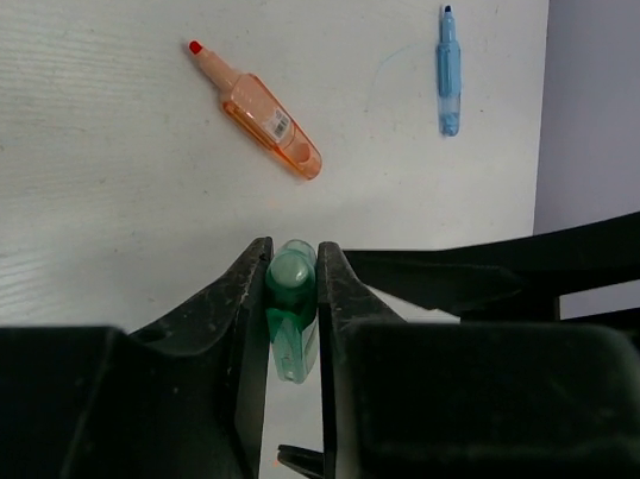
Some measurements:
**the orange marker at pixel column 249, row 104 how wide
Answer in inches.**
1.0 inches

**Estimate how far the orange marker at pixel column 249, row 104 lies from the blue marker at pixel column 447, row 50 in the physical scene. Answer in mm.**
233 millimetres

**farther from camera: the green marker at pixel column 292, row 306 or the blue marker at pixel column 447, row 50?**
the blue marker

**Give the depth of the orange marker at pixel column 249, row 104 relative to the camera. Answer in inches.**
10.2 inches

